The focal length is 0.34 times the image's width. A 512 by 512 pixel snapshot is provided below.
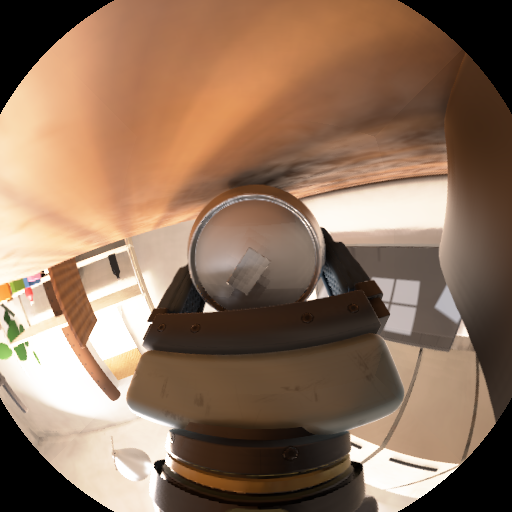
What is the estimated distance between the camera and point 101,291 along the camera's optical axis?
1297 millimetres

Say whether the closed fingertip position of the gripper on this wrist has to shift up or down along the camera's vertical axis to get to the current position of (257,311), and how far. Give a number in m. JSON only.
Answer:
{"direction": "down", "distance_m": 0.026}

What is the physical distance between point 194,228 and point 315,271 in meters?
0.07

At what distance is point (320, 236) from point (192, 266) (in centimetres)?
7.6

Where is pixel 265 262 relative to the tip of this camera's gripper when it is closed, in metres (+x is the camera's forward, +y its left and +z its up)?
(-0.059, -0.001, -0.008)

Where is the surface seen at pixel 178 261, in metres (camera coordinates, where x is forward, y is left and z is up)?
(1.828, 0.860, -0.061)

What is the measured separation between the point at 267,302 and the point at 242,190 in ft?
0.22

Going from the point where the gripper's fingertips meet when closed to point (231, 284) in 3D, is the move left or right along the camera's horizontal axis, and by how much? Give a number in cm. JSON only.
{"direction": "left", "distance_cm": 1.8}

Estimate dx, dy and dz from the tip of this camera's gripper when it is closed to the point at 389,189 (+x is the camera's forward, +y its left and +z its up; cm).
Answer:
(5.1, -20.3, 9.8)

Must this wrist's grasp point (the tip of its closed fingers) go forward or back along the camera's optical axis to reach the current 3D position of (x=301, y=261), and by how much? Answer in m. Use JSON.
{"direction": "back", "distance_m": 0.059}

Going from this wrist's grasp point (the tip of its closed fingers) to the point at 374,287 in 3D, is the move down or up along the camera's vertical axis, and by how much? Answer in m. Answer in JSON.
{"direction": "down", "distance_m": 0.020}

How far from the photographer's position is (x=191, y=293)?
0.11 metres

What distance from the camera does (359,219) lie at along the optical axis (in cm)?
26.4

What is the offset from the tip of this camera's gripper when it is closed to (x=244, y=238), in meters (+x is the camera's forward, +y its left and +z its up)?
(-0.060, 0.010, 0.005)

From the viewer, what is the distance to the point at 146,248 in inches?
63.27

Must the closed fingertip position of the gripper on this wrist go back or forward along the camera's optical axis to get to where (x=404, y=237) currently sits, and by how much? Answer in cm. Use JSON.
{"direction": "forward", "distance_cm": 5.3}

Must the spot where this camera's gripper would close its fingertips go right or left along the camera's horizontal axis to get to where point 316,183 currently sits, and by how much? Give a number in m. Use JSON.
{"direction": "right", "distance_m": 0.066}

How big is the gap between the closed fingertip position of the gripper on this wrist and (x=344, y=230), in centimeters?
21.6

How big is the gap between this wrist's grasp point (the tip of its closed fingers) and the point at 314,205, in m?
0.23

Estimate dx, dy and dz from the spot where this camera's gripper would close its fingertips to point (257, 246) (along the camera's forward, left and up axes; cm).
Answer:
(-6.0, 0.3, 0.1)
